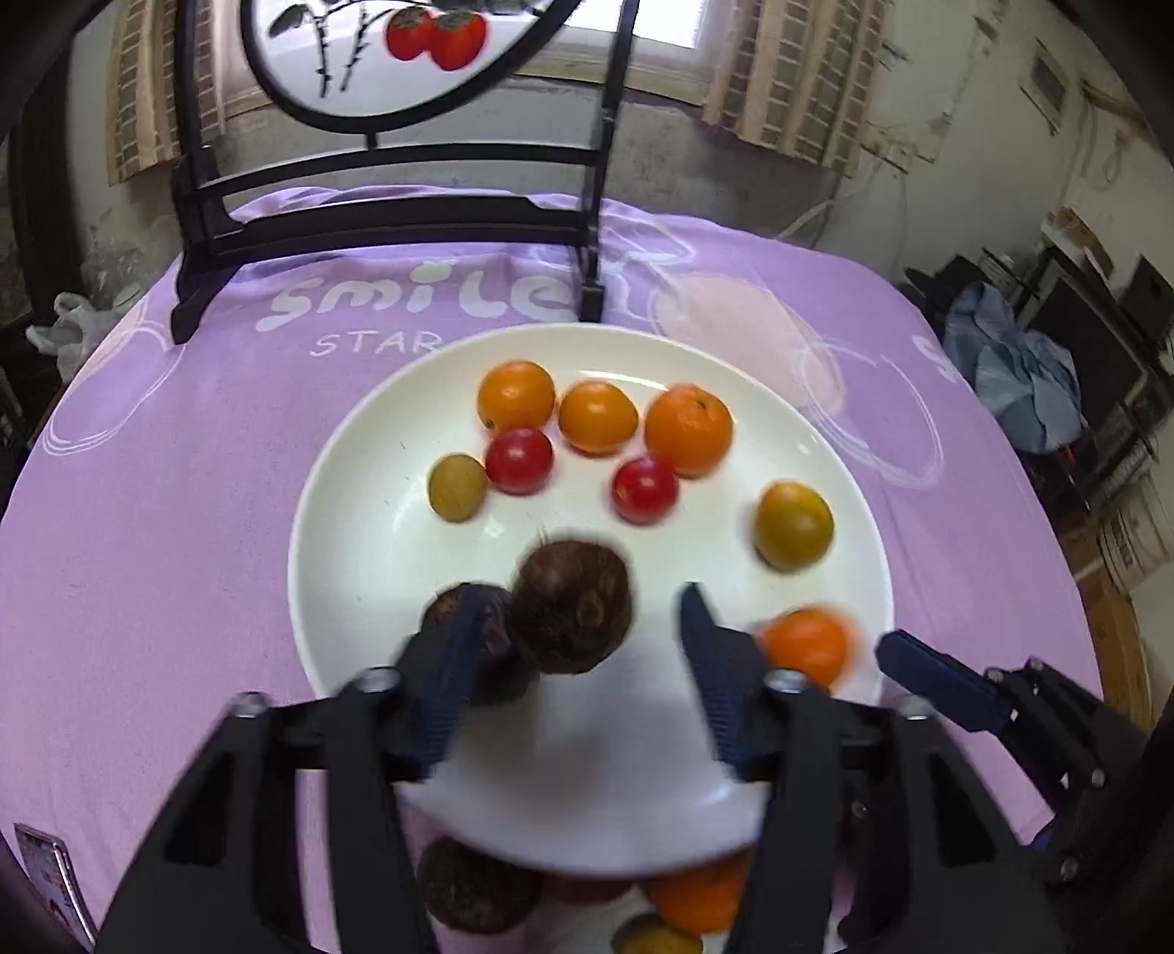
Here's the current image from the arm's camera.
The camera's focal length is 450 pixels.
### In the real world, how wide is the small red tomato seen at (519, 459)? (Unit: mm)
29 millimetres or so.

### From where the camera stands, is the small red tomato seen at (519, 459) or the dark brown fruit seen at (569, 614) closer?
The dark brown fruit is nearer the lens.

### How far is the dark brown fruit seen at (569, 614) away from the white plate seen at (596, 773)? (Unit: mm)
They're about 73 millimetres apart.

